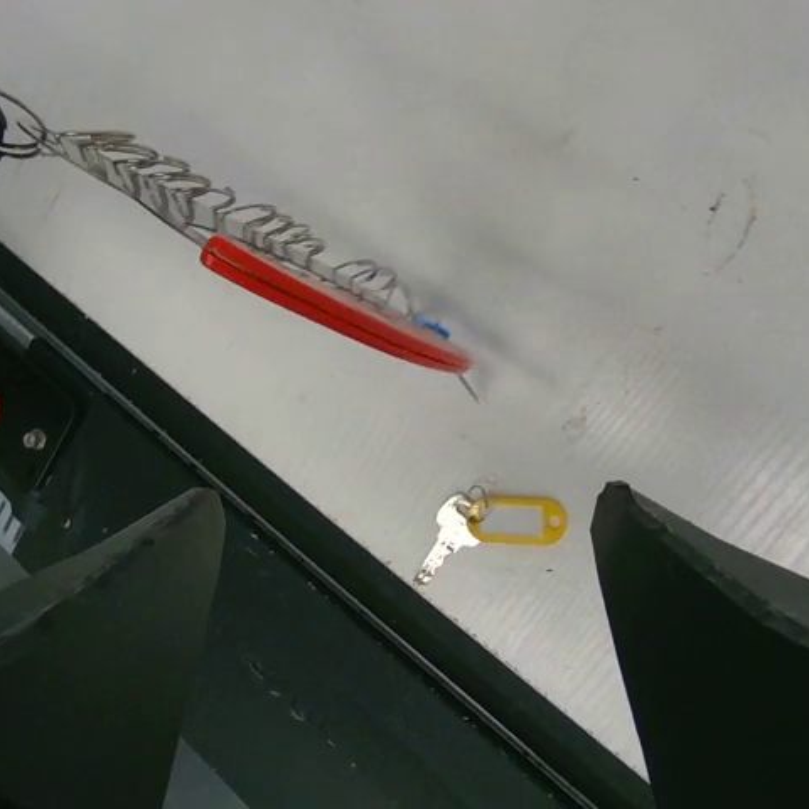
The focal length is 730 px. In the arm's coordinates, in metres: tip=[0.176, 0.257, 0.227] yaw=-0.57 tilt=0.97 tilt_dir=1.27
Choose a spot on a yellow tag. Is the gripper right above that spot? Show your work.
Yellow tag: at (551, 513)
Going straight down, the gripper lands at: (572, 463)
Offset right in the picture: about -0.010 m
Offset up in the picture: about -0.024 m
Picture right, in the arm's axes = (cos(yaw), sin(yaw)) = (cos(-0.57), sin(-0.57)) = (0.842, -0.540)
Picture up, in the arm's axes = (-sin(yaw), cos(yaw)) = (0.540, 0.842)
Move = offset right * picture right + offset up * picture up = -0.010 * (0.842, -0.540) + (-0.024) * (0.540, 0.842) = (-0.021, -0.015) m
New position = tip + move = (0.176, 0.257) + (-0.021, -0.015) = (0.155, 0.242) m
Distance to move = sqrt((-0.021)^2 + (-0.015)^2) = 0.026 m
Lined up (within 0.02 m)? 0.026 >= 0.02, so no
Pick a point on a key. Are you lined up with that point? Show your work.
Key: at (454, 530)
Going straight down, the gripper lands at: (572, 463)
Offset right in the picture: about -0.058 m
Offset up in the picture: about -0.034 m
Picture right, in the arm's axes = (cos(yaw), sin(yaw)) = (cos(-0.57), sin(-0.57)) = (0.842, -0.540)
Picture up, in the arm's axes = (-sin(yaw), cos(yaw)) = (0.540, 0.842)
Move = offset right * picture right + offset up * picture up = -0.058 * (0.842, -0.540) + (-0.034) * (0.540, 0.842) = (-0.067, 0.003) m
New position = tip + move = (0.176, 0.257) + (-0.067, 0.003) = (0.109, 0.260) m
Distance to move = sqrt((-0.067)^2 + 0.003^2) = 0.067 m
Lined up (within 0.02 m)? 0.067 >= 0.02, so no
